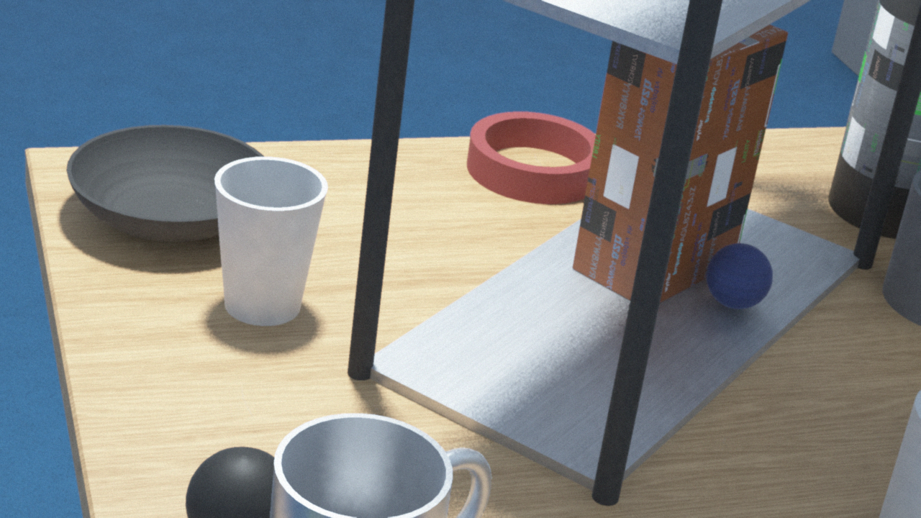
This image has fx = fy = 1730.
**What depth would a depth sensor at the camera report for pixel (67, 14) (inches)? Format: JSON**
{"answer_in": 113.4}

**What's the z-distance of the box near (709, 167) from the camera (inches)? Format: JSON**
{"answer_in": 41.7}

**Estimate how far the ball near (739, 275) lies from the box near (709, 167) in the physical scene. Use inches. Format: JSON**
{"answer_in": 2.7}

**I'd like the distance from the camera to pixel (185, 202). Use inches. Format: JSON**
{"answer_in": 44.6}

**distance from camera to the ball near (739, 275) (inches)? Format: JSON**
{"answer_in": 42.0}

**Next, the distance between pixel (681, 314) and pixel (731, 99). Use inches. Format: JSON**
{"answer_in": 5.4}

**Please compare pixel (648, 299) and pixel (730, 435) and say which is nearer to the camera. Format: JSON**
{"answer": "pixel (648, 299)"}

